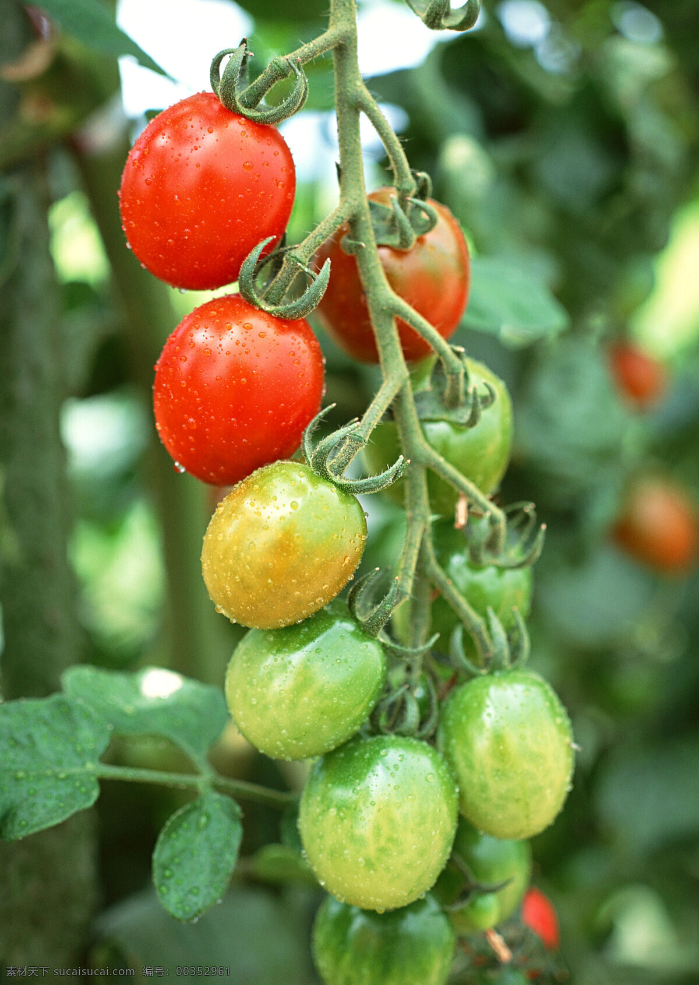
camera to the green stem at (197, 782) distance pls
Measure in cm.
26.6 cm

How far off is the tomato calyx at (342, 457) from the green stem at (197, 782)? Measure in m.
0.085 m

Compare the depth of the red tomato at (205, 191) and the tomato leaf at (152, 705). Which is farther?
the tomato leaf

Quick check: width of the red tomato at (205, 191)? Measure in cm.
3.1 cm

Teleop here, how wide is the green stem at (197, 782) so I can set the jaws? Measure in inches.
0.1 in

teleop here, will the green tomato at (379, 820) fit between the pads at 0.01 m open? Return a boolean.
false

